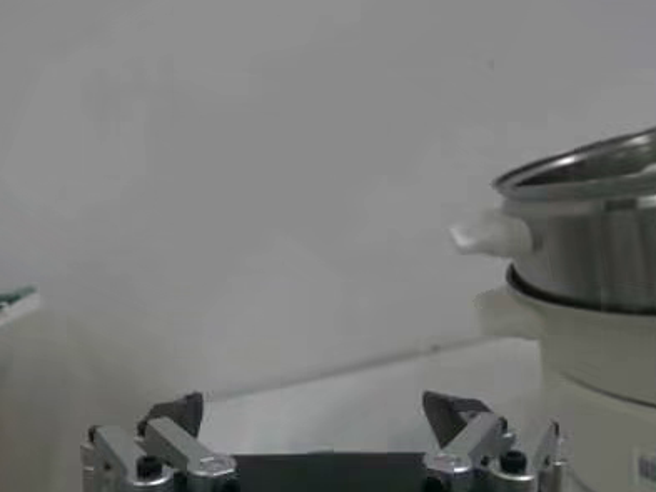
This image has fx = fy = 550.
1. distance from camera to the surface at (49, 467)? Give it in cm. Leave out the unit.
76.5
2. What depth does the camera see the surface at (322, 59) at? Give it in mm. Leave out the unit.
663
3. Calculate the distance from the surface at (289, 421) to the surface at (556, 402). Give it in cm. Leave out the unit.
31.3
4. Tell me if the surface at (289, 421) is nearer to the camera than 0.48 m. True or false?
false
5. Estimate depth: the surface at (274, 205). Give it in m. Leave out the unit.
0.695
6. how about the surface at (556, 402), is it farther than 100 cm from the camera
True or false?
false
